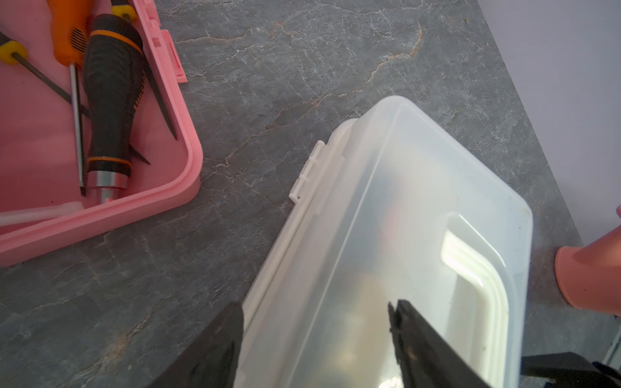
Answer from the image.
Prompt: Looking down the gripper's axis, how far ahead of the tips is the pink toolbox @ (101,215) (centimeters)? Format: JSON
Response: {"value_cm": 3.5}

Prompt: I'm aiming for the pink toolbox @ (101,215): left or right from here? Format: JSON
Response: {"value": "left"}

